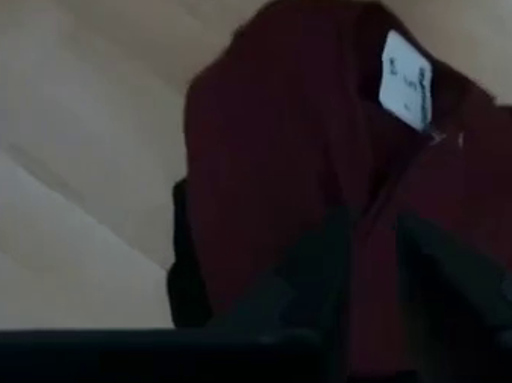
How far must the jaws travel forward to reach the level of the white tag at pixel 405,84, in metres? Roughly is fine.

0.15 m along the approach axis.

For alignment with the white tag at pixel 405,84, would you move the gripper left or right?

Looks like right.

